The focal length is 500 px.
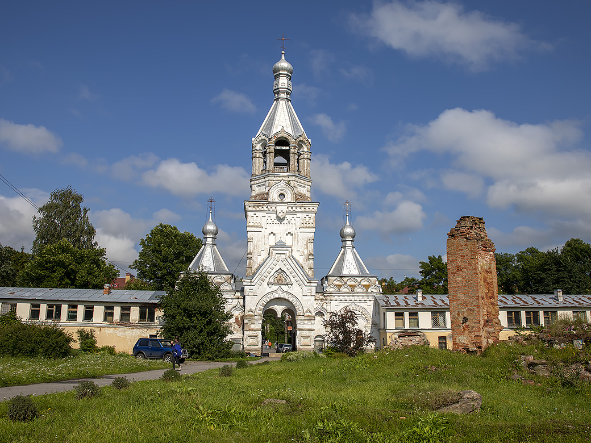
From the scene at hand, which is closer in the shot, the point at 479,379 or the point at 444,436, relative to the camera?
the point at 444,436

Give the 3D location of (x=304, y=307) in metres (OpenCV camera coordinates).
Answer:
(0.65, 5.92, 34.26)

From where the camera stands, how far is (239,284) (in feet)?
129

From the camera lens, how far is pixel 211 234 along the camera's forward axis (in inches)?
1527

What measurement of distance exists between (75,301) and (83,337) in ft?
13.6

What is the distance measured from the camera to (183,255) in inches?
1860

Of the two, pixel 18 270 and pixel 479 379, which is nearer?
pixel 479 379

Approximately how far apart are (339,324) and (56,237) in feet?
111

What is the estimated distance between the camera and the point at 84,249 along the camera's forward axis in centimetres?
4593

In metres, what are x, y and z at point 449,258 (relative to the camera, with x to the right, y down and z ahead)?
(5.43, 1.30, 17.49)

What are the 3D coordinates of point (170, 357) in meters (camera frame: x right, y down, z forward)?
(-6.30, 6.85, 25.23)

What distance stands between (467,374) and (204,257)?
26.6 m

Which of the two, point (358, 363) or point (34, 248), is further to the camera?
point (34, 248)

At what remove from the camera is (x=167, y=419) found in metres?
8.59

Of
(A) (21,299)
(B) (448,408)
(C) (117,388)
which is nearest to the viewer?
(B) (448,408)

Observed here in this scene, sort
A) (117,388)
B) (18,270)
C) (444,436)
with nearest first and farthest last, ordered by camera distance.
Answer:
(444,436), (117,388), (18,270)

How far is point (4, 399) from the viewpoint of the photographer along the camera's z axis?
1070 centimetres

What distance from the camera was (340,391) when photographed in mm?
12089

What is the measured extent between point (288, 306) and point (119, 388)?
78.3 feet

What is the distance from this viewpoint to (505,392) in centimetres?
1149

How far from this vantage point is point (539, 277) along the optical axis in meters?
48.0

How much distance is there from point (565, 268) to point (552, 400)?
4159cm

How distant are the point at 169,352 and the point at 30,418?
18212 mm
